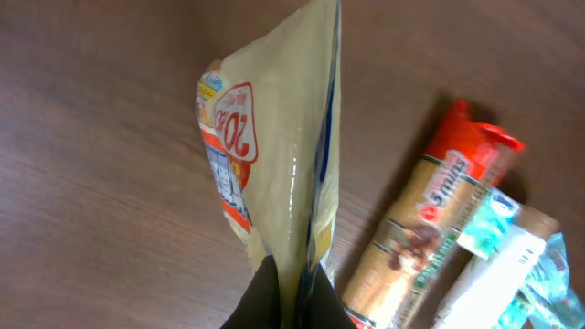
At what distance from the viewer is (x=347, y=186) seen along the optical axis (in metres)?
0.318

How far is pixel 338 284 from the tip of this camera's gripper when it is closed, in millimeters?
265

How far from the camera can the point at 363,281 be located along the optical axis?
314mm

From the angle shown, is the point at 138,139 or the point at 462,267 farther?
the point at 462,267

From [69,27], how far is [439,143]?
1.165 ft

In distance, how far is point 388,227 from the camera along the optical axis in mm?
311

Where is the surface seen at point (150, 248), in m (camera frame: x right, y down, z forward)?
(-0.135, 0.082, 0.285)

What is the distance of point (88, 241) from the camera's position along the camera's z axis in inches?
10.76

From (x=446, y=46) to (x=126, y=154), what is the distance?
0.343 metres

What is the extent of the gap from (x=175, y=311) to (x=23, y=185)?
7.11 inches

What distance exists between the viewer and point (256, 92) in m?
0.104

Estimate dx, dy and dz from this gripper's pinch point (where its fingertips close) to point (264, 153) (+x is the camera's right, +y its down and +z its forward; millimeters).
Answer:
(-8, -38, 6)

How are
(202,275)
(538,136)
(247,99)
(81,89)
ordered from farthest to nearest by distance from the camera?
1. (538,136)
2. (202,275)
3. (81,89)
4. (247,99)

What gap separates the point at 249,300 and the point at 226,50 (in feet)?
0.828

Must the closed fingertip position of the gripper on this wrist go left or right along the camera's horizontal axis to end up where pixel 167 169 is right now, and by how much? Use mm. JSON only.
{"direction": "left", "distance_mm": 114}

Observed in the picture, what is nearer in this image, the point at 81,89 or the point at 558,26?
the point at 81,89

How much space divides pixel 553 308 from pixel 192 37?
0.504m

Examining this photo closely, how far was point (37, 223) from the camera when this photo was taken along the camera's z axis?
0.860 ft

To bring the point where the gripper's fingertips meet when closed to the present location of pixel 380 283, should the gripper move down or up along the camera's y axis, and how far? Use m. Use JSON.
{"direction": "down", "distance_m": 0.090}

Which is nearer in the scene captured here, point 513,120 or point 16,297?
point 16,297

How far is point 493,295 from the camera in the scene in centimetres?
33.0

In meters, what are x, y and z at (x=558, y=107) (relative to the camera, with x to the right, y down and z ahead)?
(0.328, -0.069, 0.359)

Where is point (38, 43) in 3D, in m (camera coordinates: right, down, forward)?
(-0.208, -0.099, 0.243)

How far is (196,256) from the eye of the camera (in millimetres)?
296

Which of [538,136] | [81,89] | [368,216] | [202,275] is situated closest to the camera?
[81,89]

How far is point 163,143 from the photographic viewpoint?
0.274m

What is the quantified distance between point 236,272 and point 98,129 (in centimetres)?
18.9
